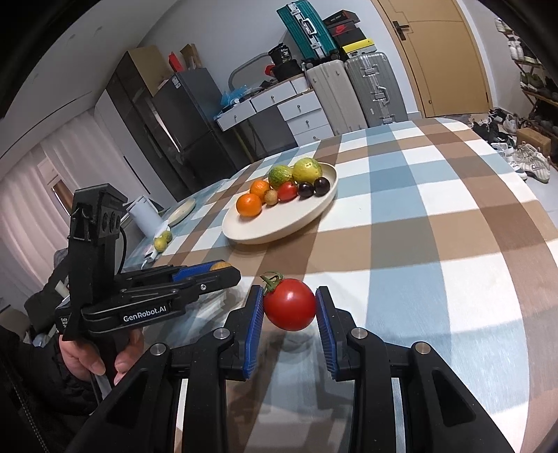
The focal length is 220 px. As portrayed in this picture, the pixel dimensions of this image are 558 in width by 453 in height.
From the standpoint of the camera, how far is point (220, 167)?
2.065m

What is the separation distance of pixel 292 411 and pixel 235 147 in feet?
7.416

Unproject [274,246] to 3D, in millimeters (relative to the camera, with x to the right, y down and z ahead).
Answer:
(-18, 7, 266)

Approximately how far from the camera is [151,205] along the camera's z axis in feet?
3.540

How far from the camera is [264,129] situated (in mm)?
2085

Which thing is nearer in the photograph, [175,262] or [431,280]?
[431,280]

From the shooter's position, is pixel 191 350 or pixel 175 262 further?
pixel 175 262

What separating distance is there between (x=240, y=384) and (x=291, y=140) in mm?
2318

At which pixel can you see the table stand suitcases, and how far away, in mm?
(373, 91), 1193 mm

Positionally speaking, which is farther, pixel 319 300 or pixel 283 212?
pixel 283 212

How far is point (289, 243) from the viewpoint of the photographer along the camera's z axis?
0.844ft

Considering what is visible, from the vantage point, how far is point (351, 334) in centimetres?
7.6

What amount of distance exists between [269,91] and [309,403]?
188.9 centimetres

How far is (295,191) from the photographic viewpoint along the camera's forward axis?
321 mm

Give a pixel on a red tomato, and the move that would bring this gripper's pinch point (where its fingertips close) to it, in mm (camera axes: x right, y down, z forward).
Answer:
(289, 304), offset (-1, -2, -16)

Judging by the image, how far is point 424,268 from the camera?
0.492 feet

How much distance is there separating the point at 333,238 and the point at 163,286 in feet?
0.563

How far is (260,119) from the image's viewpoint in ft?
6.629

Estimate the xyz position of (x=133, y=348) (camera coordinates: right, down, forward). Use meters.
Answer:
(-0.142, 0.098, 0.139)
